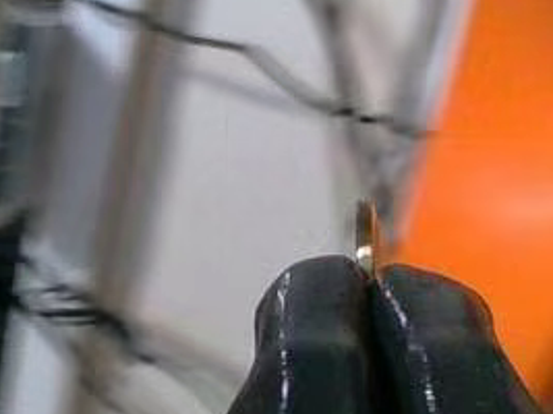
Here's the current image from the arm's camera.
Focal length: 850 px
1. The point at (220, 203) and the point at (299, 100): distance?
A: 1.9 centimetres
B: 3.9 centimetres
C: 7.8 centimetres
C
2. From this vantage point, how far off is the point at (17, 38)?
A: 12.8 centimetres
B: 42.6 centimetres
C: 23.4 centimetres
B
3. Range to the point at (444, 330)?
A: 13.4 centimetres
B: 23.0 centimetres
C: 7.8 centimetres
C
